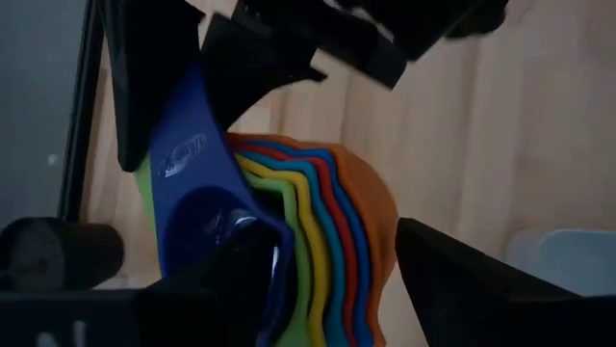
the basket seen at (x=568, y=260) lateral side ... right
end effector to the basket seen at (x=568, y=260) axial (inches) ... 6.5
